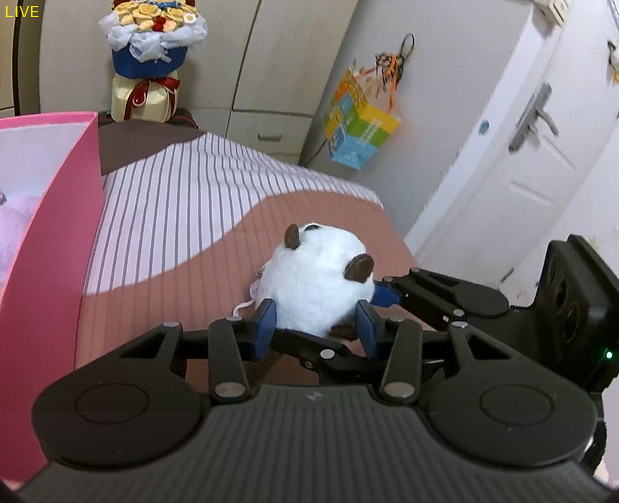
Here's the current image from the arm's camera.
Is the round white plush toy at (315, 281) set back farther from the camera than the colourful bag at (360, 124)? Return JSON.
{"result": false}
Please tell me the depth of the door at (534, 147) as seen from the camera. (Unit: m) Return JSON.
{"result_m": 0.623}
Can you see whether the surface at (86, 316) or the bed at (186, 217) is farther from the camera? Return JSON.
{"result": "bed at (186, 217)"}
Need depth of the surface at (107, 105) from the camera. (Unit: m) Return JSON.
{"result_m": 0.673}
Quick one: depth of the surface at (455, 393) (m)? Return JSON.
{"result_m": 0.054}
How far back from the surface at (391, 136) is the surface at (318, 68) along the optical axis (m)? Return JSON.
{"result_m": 0.184}
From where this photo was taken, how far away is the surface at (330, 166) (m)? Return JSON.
{"result_m": 1.078}
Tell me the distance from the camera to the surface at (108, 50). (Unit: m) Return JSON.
{"result_m": 0.551}
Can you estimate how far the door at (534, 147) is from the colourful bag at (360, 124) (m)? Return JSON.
{"result_m": 0.526}
